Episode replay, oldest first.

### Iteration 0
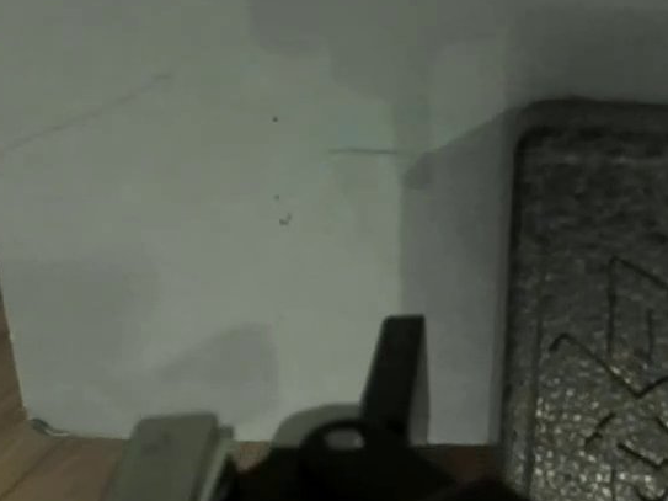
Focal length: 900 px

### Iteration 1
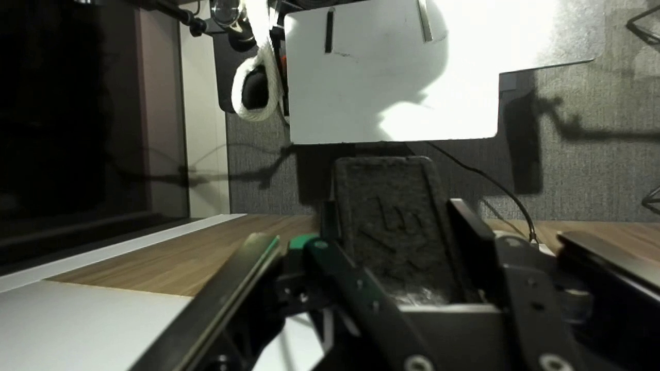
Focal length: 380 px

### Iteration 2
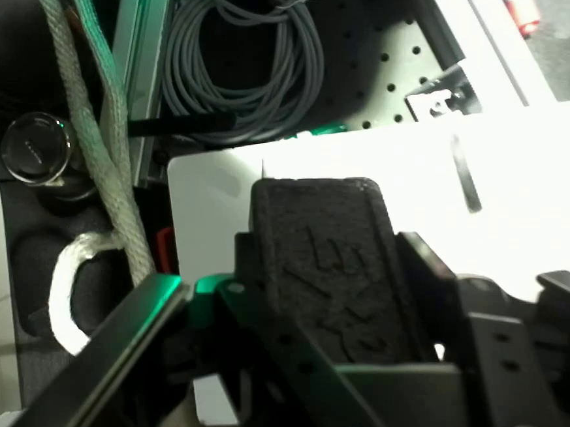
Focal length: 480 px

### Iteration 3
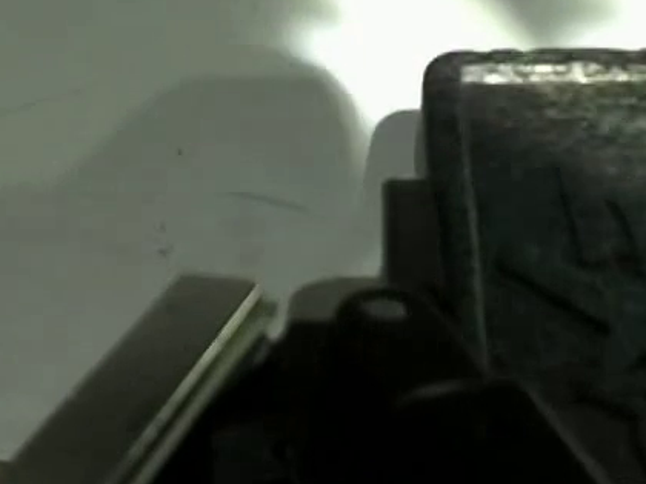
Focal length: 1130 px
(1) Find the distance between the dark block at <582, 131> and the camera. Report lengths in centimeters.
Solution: 16.0
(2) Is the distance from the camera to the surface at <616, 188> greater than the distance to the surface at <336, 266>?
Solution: no
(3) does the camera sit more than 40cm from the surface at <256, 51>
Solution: no
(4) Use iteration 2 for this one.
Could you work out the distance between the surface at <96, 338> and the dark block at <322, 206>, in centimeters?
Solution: 9.0
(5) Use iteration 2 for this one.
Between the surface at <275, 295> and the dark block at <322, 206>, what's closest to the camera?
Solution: surface at <275, 295>
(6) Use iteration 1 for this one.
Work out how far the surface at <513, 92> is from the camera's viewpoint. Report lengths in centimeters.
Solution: 127.8
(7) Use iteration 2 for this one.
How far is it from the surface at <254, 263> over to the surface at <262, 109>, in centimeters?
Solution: 26.3
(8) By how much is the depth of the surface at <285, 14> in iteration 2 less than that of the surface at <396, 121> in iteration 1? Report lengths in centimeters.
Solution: 15.3
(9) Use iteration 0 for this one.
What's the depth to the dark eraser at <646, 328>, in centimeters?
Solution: 17.6
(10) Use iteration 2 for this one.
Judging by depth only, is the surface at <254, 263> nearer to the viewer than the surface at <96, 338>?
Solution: no
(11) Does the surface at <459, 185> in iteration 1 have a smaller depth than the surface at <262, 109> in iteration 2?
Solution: no
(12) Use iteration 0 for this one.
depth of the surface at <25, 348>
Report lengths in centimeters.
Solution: 23.5
